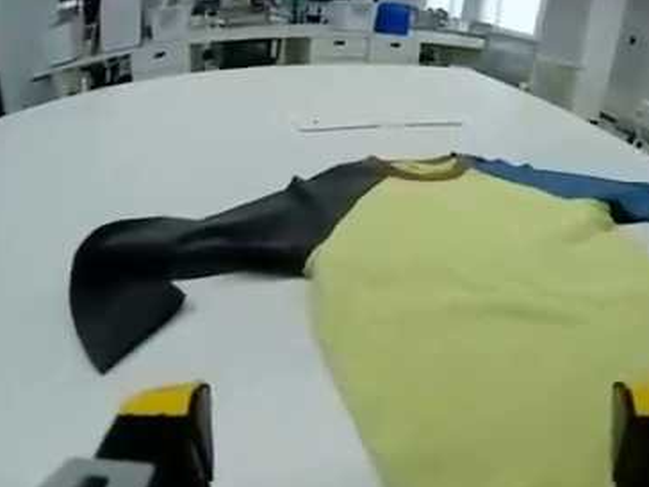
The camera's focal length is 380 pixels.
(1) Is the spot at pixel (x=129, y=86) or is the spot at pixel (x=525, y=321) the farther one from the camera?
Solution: spot at pixel (x=129, y=86)
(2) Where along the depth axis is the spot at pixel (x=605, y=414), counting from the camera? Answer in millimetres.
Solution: 172
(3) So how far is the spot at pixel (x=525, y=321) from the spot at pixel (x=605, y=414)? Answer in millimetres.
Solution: 95
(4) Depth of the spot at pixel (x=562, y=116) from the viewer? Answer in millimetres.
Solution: 769
